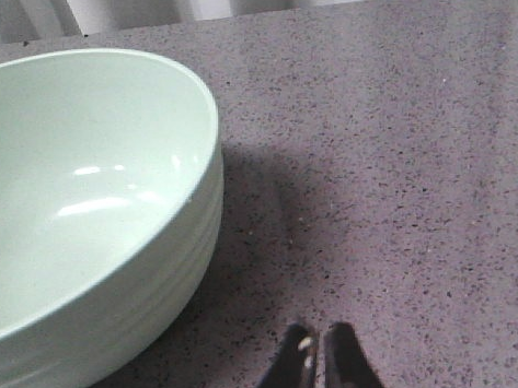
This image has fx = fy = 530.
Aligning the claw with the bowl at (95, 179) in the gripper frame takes 5 inches left and 1 inch down.
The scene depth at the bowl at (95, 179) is 13 inches.
